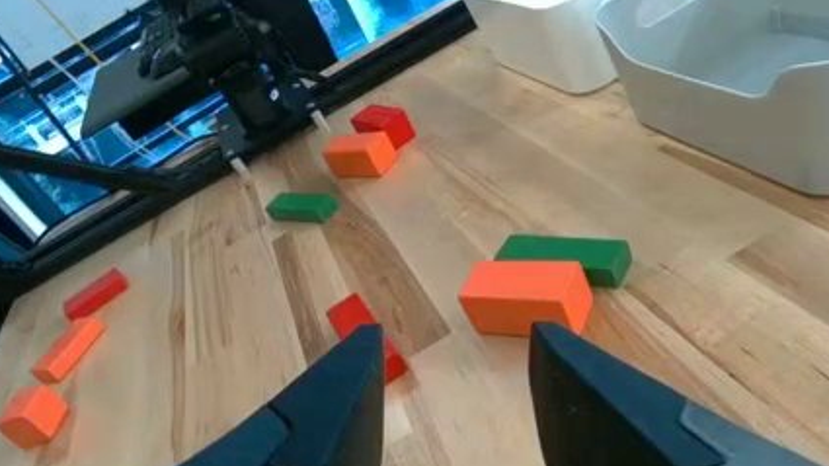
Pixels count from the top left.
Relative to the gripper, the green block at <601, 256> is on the right.
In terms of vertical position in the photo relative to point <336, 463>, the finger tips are further up.
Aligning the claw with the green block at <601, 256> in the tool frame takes 4 in right and 3 in down.
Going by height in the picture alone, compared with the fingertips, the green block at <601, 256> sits higher.
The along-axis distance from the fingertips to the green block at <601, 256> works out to 9 in.
